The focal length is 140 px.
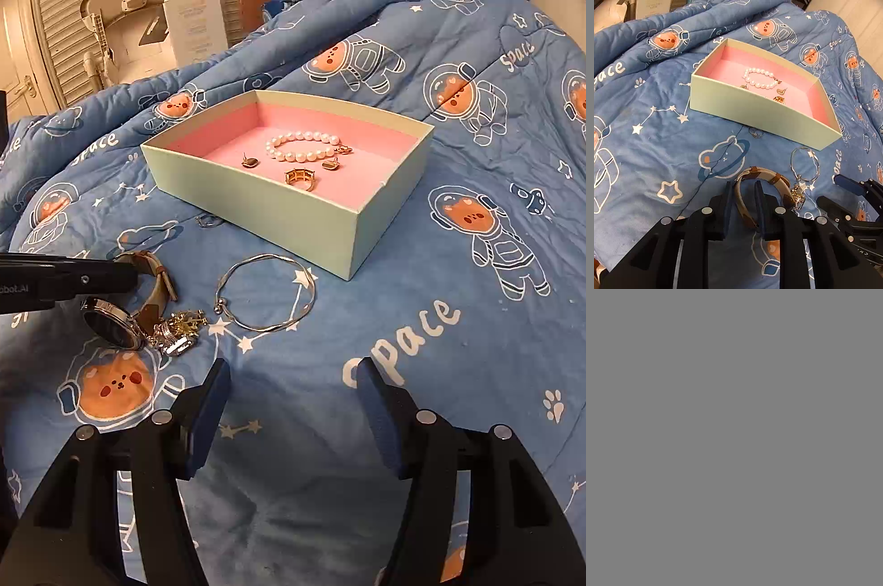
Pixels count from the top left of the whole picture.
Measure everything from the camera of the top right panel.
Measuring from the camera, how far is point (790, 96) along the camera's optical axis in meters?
0.23

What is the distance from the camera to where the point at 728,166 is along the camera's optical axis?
13.3cm

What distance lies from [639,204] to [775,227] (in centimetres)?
10.7

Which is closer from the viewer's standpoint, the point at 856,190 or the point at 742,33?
the point at 856,190

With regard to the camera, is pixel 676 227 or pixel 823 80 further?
pixel 823 80

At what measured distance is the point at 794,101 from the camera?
22.8 centimetres

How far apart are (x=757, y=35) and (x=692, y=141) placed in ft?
0.82

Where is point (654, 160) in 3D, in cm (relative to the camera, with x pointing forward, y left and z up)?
(10.8, 7.8, -1.4)

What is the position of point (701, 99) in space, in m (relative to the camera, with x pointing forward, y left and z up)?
(0.138, 0.040, 0.049)

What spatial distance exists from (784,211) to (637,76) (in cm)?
23.2

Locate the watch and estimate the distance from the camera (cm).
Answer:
[763,173], 12.9 cm

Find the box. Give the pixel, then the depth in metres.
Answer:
(757,107), 0.137 metres

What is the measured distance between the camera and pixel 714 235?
0.06m

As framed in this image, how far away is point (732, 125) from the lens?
160mm

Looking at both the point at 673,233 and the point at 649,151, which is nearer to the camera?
the point at 673,233

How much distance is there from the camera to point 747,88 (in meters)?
0.20

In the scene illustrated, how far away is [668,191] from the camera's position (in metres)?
0.10

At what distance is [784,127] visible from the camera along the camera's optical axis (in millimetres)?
157

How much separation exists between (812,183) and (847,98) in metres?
0.39
